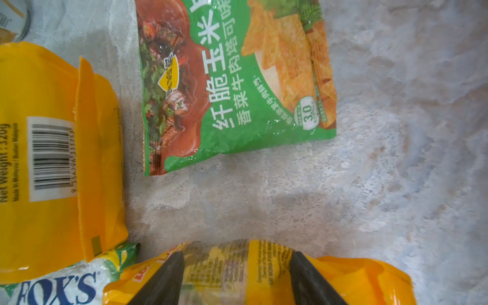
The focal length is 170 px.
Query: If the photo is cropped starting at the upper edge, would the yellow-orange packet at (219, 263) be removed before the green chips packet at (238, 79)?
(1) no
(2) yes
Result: (1)
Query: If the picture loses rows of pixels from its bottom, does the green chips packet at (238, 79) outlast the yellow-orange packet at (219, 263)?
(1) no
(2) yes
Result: (2)
